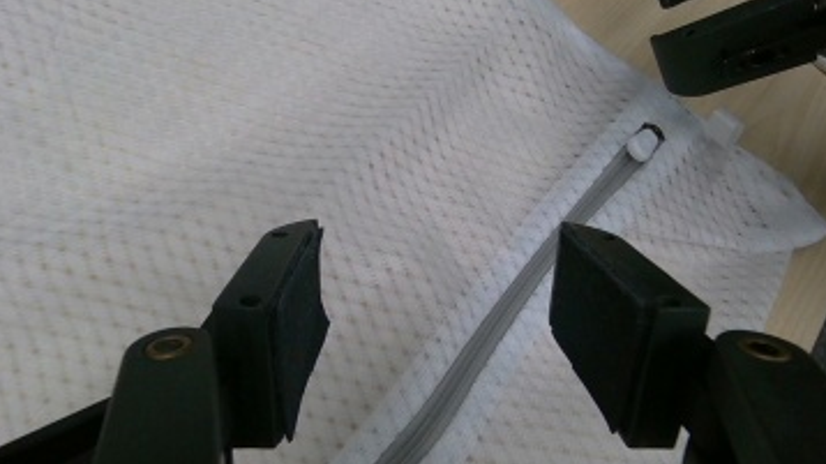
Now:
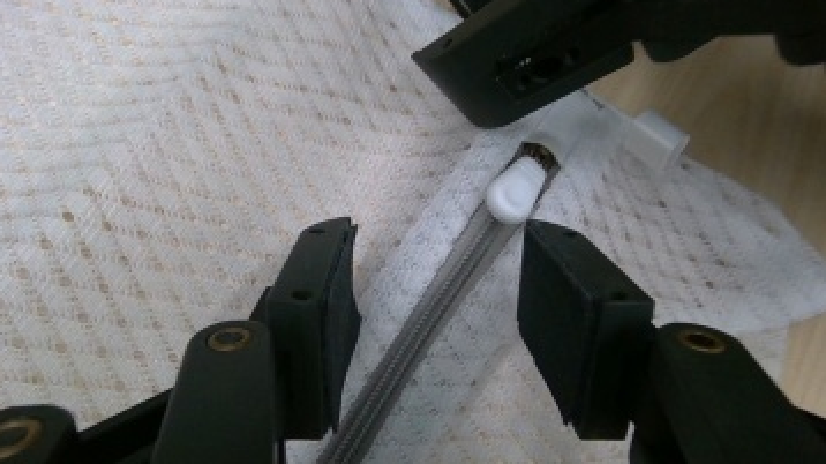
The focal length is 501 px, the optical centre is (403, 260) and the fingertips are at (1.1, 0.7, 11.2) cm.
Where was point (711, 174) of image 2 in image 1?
[753, 158]
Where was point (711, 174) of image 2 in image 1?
[753, 158]
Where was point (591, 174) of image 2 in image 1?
[682, 146]
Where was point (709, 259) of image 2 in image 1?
[747, 208]
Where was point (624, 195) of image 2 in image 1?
[699, 162]
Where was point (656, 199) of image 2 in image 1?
[717, 169]
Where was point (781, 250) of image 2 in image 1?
[791, 205]
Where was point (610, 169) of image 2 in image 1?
[692, 147]
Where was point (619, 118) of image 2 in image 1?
[698, 121]
